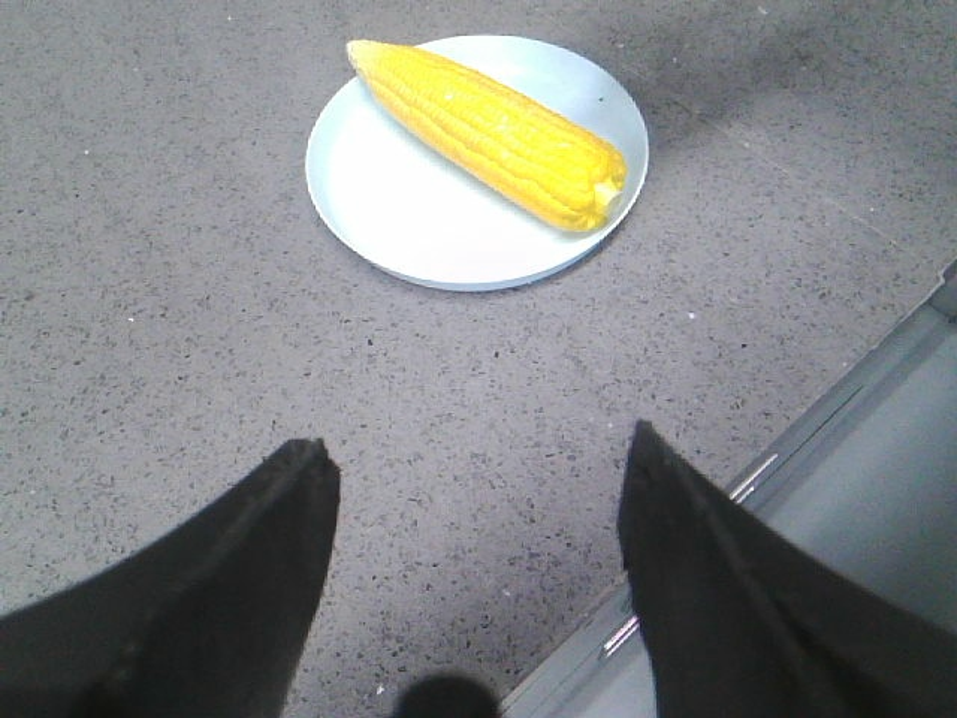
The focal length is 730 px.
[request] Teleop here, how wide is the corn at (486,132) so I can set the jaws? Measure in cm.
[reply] Looks like 4.6 centimeters.
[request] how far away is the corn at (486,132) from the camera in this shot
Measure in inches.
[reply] The camera is 14.3 inches from the corn at (486,132).
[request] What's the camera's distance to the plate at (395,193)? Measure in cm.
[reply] 39.9 centimeters, roughly.
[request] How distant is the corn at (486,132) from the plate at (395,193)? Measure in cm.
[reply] I'd say 6.6 centimeters.
